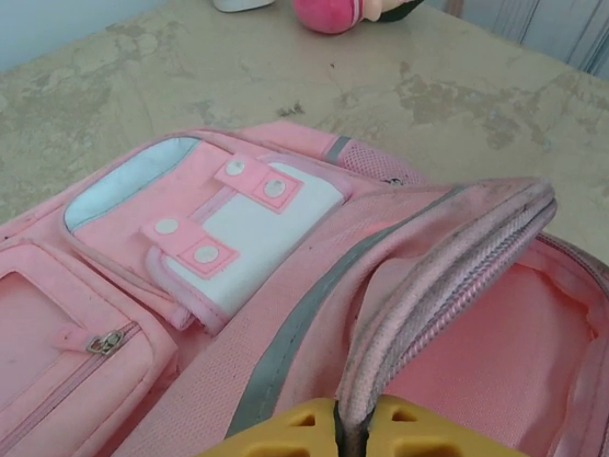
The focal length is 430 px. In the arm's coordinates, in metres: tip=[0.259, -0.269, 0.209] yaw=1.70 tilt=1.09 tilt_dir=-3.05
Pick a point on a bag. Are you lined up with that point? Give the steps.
Bag: at (230, 278)
Going straight down, the gripper lands at: (349, 416)
Offset right in the image ≈ -0.056 m
Offset up in the image ≈ 0.096 m
Image right, in the arm's axes = (cos(yaw), sin(yaw)) = (cos(1.70), sin(1.70)) = (-0.129, 0.992)
Image up, in the arm's axes = (-sin(yaw), cos(yaw)) = (-0.992, -0.129)
Move = offset right × image right + offset up × image up = -0.056 × (-0.129, 0.992) + 0.096 × (-0.992, -0.129) = (-0.088, -0.068) m
Goal = tip + move = (0.259, -0.269) + (-0.088, -0.068) = (0.171, -0.337) m
Distance to move = √((-0.088)² + (-0.068)²) = 0.111 m
Lined up (within 0.02 m)? 0.111 ≥ 0.02, so no
